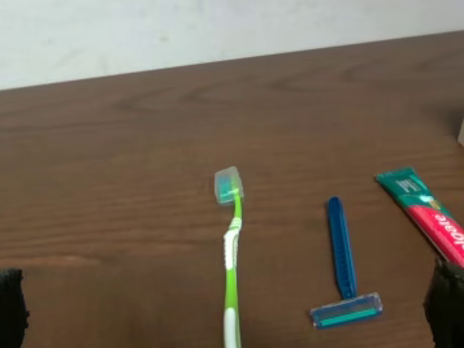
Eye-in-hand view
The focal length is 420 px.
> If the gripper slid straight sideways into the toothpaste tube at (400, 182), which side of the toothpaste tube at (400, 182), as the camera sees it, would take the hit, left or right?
Left
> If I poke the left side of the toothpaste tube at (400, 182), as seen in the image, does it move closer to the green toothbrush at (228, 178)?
No
